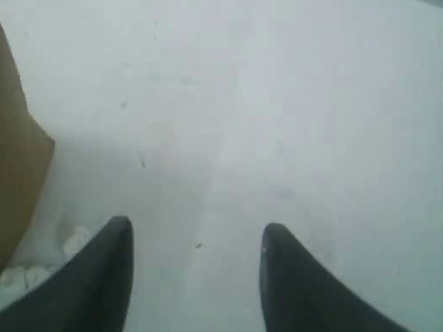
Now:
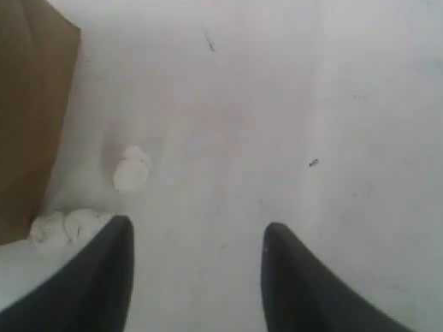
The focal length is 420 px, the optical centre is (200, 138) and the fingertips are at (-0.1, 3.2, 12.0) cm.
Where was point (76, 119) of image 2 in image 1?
[44, 203]
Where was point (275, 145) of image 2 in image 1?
[175, 232]
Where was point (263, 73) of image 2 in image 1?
[174, 185]
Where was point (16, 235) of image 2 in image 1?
out of view
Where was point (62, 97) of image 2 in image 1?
[38, 188]
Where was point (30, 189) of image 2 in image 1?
[8, 248]
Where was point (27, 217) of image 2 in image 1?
[0, 267]
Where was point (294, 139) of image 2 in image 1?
[188, 229]
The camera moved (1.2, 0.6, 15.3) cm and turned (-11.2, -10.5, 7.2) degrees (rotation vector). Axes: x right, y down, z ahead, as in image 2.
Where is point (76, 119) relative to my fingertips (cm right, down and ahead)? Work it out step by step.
Match in image 1: (44, 203)
Lens distortion: small
Without the rotation = (44, 203) rotated by (11.2, 10.5, -7.2) degrees = (132, 132)
Parallax in x = 132 - 76 = 56 px
Pixels from centre = 132 - 200 = -68 px
Depth = (focal length * move right - pixels from centre * move ahead) / parallax = (420 * 1.2 - (-68) * 15.3) / 56 = (504 - (-1040.4)) / 56 = 1544.4 / 56 = 27.6 cm
Right of the camera = (x - centre x) * depth / focal length = (76 - 200) * 27.6 / 420 = -8.1 cm
Down from the camera = (y - centre y) * depth / focal length = (119 - 138) * 27.6 / 420 = -1.2 cm
From the fingertips = (right, down, depth) - fingertips = (-8.1, -1.2, 27.6) - (-0.1, 3.2, 12.0) = (-8.0, -4.4, 15.6) cm
Would the fingertips close on that exact spot? no
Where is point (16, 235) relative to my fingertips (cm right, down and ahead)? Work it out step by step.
Match in image 1: out of view, so can't triangulate
Depth by eye: about 24.3 cm
Right of the camera = (x - centre x) * depth / focal length = (16 - 200) * 24.3 / 420 = -10.6 cm
Down from the camera = (y - centre y) * depth / focal length = (235 - 138) * 24.3 / 420 = 5.6 cm
From the fingertips = (right, down, depth) - fingertips = (-10.6, 5.6, 24.3) - (-0.1, 3.2, 12.0) = (-10.5, 2.4, 12.3) cm
Would the fingertips close on that exact spot? no
